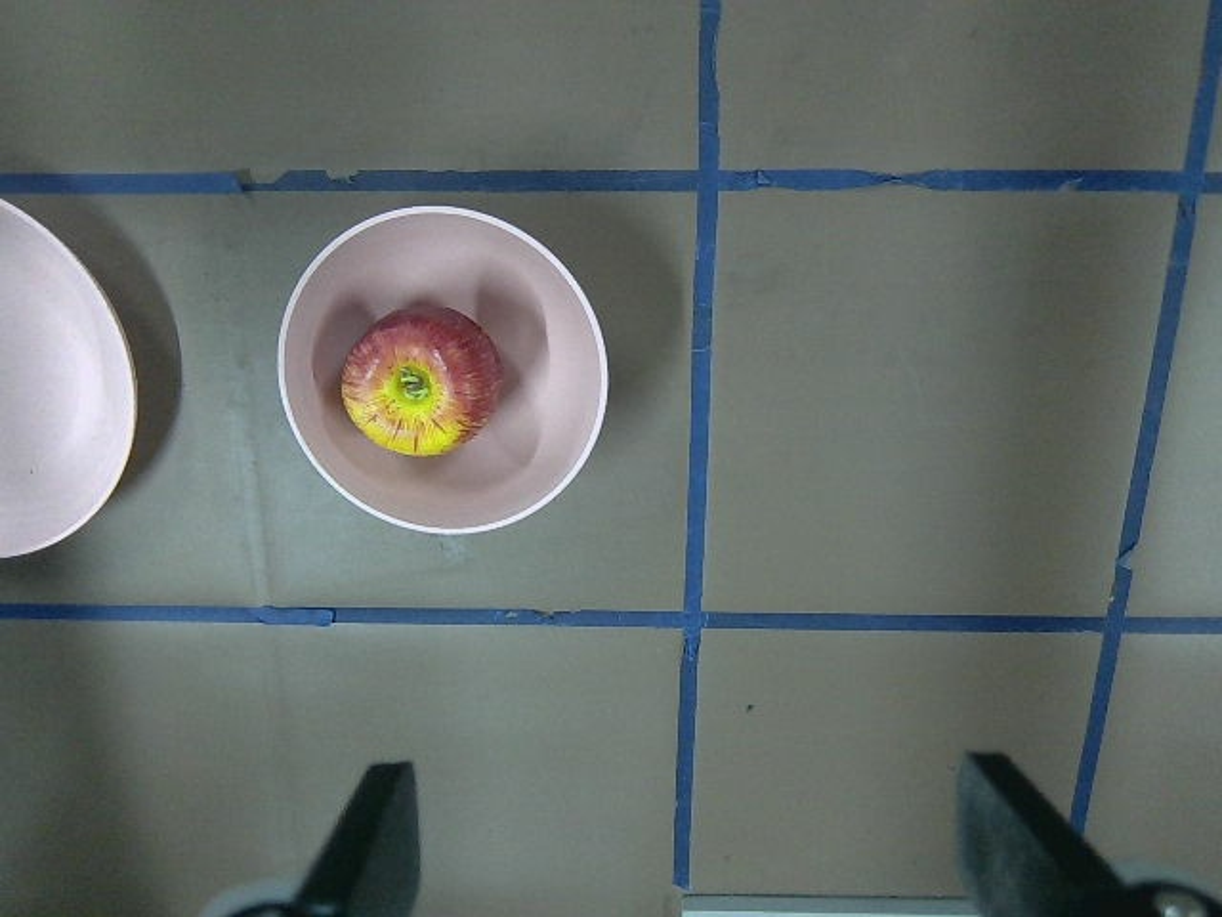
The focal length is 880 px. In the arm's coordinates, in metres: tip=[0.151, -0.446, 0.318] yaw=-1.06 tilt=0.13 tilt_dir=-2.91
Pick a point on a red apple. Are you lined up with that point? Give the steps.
Red apple: pixel (422, 377)
Spot straight below the gripper: (661, 436)
Error right in the image: about -0.108 m
Error up in the image: about 0.042 m
Image right, in the arm's axes = (cos(yaw), sin(yaw)) = (cos(-1.06), sin(-1.06)) = (0.489, -0.872)
Image up, in the arm's axes = (-sin(yaw), cos(yaw)) = (0.872, 0.489)
Move = error right * image right + error up * image up = -0.108 * (0.489, -0.872) + 0.042 * (0.872, 0.489) = (-0.016, 0.115) m
New position = tip + move = (0.151, -0.446) + (-0.016, 0.115) = (0.135, -0.331) m
Distance to move = sqrt((-0.016)^2 + 0.115^2) = 0.116 m
Lined up (within 0.02 m)? 0.116 >= 0.02, so no
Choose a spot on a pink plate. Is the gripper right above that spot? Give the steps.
Pink plate: pixel (65, 362)
Spot straight below the gripper: (661, 436)
Error right in the image: about -0.314 m
Error up in the image: about 0.044 m
Image right, in the arm's axes = (cos(yaw), sin(yaw)) = (cos(-1.06), sin(-1.06)) = (0.489, -0.872)
Image up, in the arm's axes = (-sin(yaw), cos(yaw)) = (0.872, 0.489)
Move = error right * image right + error up * image up = -0.314 * (0.489, -0.872) + 0.044 * (0.872, 0.489) = (-0.115, 0.295) m
New position = tip + move = (0.151, -0.446) + (-0.115, 0.295) = (0.036, -0.151) m
Distance to move = sqrt((-0.115)^2 + 0.295^2) = 0.317 m
Lined up (within 0.02 m)? 0.317 >= 0.02, so no
